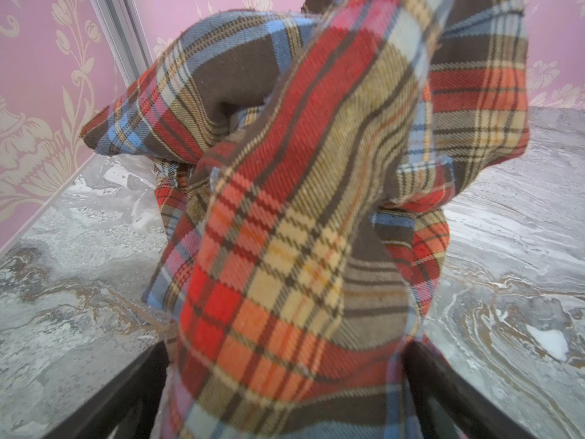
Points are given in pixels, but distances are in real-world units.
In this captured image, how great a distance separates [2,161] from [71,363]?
0.722 ft

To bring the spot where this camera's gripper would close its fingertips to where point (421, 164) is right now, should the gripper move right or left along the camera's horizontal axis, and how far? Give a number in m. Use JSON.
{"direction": "right", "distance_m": 0.051}

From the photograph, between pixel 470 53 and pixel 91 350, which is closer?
pixel 470 53

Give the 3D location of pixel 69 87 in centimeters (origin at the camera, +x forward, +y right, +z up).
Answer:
(28.8, -26.9, 14.8)

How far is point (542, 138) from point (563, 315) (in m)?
0.24

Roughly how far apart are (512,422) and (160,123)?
0.562 ft

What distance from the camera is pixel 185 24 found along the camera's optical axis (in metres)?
0.35

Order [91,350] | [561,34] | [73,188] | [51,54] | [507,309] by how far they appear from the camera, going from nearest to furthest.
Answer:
[91,350] → [507,309] → [73,188] → [51,54] → [561,34]

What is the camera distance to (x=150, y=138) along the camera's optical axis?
13.9cm

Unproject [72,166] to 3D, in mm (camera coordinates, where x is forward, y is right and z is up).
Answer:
(304, -278, 63)

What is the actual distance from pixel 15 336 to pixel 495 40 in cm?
28.6

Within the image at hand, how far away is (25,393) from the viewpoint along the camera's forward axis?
0.13 meters

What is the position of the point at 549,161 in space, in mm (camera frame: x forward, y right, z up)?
(275, 281, 59)

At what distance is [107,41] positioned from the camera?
33.7 centimetres

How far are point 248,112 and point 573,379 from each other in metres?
0.23

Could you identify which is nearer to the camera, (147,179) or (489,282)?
(489,282)

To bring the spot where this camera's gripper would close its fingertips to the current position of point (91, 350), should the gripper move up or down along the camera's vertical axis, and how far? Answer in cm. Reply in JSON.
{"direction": "down", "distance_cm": 2.2}

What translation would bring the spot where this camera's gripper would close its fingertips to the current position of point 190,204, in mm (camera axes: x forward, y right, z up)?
(7, -40, 55)

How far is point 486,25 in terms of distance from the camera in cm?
9.9

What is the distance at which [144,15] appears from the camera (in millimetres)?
347

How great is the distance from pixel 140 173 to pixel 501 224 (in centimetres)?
33.3

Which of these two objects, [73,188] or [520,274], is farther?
[73,188]

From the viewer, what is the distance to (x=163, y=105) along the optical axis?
0.13 meters

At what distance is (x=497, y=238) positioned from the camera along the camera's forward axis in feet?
0.68

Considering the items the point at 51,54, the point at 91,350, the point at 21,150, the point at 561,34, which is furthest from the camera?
the point at 561,34

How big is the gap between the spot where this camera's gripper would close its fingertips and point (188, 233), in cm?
5.8

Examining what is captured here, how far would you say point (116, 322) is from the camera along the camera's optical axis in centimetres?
15.2
